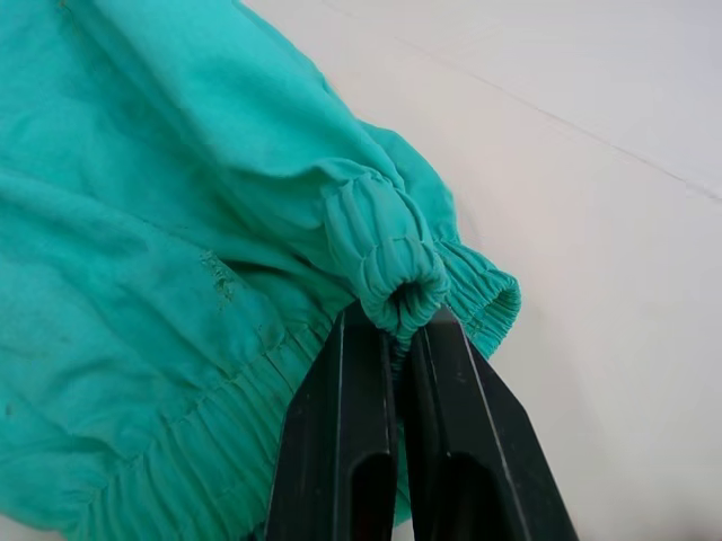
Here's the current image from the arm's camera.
does the gathered waistband at column 388, row 265 sit further than 10 cm away from the lens
1. Yes
2. No
2
Depth reading at pixel column 151, row 316?
1. 39.2 cm
2. 10.3 cm
3. 20.1 cm
4. 5.3 cm
2
Does pixel column 499, row 285 lie beyond 8 cm of the camera?
1. Yes
2. No
1
In the actual world, the gathered waistband at column 388, row 265 is how far from pixel column 87, row 402?
1. 7.3 cm
2. 14.6 cm
1
Identify the one closer to the camera: pixel column 596, row 331 or pixel column 234, row 126.
1. pixel column 234, row 126
2. pixel column 596, row 331
1
Taking 16 cm as the threshold, is pixel column 99, row 346 beyond it from the camera?
1. No
2. Yes
1
How far does pixel column 243, row 356 lie from the point of view of this shot?
1. 6.7 cm
2. 9.6 cm
3. 4.7 cm
2
What distance separates pixel column 234, row 126 from pixel column 596, row 331?
1. 7.4 cm
2. 12.1 cm
3. 4.5 cm
2
